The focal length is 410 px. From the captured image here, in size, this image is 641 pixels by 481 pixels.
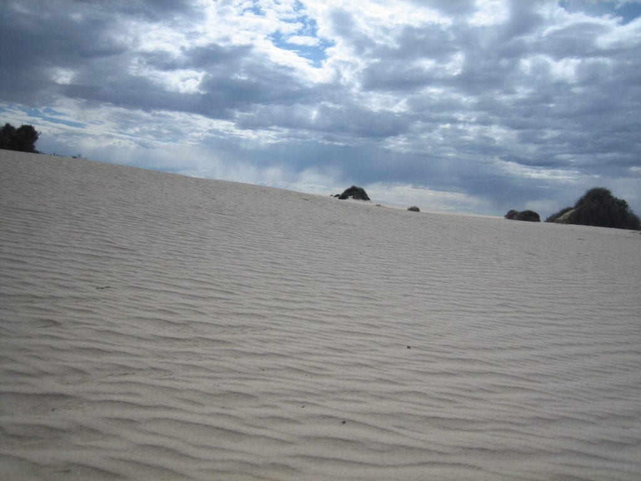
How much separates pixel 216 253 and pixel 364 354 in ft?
13.3

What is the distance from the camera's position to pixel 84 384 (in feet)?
9.67

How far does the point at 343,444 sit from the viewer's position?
2.55m

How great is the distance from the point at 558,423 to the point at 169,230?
7.36 m

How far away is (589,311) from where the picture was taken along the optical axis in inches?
242

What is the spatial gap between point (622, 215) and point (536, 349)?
30.2 m

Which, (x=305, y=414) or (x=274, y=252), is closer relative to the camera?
(x=305, y=414)

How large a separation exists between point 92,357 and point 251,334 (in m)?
1.40

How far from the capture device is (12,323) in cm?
377

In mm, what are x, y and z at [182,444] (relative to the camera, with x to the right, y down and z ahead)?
(-826, 1223, 2441)

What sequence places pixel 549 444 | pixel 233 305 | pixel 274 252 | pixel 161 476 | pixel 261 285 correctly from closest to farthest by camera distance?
pixel 161 476
pixel 549 444
pixel 233 305
pixel 261 285
pixel 274 252

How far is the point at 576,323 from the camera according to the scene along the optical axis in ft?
18.1

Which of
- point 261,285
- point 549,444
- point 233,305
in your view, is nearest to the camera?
point 549,444

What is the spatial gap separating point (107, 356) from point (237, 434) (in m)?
1.50

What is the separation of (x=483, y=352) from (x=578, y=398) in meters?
0.91

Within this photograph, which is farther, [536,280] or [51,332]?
[536,280]

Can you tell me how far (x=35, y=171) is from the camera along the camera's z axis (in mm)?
13016

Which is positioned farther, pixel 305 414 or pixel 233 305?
pixel 233 305

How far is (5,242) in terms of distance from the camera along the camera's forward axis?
6121 mm

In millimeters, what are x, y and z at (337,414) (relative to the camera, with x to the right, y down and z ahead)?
(116, 1216, 2855)

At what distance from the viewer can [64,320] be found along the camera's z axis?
12.9 feet

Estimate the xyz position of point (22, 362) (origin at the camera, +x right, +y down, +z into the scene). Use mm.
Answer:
(-2303, 947, 3156)

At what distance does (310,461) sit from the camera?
7.82 feet
